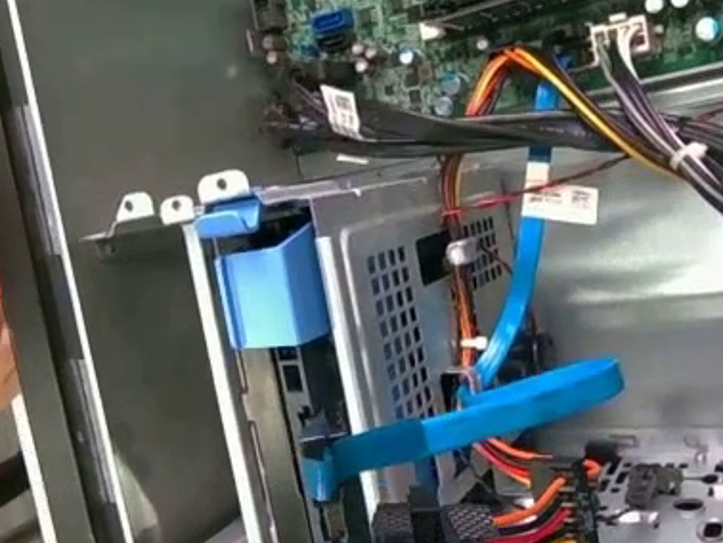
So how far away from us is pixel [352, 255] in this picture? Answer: 211 millimeters
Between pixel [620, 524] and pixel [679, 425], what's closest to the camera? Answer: Pixel [620, 524]
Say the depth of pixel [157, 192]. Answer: 277 millimeters
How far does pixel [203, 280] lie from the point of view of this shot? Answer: 216 millimeters
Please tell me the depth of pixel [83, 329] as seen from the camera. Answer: 226 millimeters
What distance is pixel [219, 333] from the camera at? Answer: 216 millimeters
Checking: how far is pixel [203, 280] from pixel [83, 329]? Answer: 42 millimeters
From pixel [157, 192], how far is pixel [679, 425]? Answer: 225 millimeters
